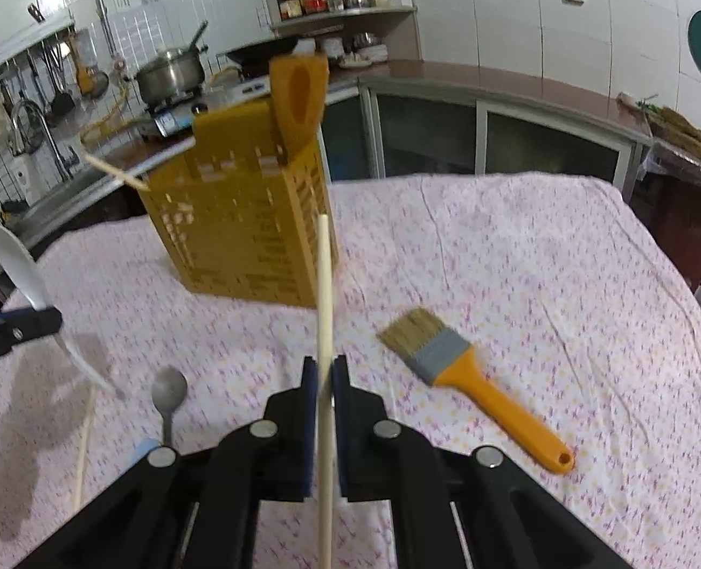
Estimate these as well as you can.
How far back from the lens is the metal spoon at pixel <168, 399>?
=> 0.23 m
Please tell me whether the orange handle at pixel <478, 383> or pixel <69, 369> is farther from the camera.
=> pixel <69, 369>
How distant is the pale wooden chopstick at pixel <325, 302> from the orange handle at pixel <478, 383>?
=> 0.14 m
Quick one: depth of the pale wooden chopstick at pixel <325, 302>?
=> 0.14 m
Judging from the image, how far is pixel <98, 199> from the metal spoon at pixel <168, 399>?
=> 0.87 m
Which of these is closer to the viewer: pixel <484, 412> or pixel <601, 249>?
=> pixel <484, 412>
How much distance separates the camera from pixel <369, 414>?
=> 0.09 m
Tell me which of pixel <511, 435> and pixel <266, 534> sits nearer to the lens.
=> pixel <266, 534>
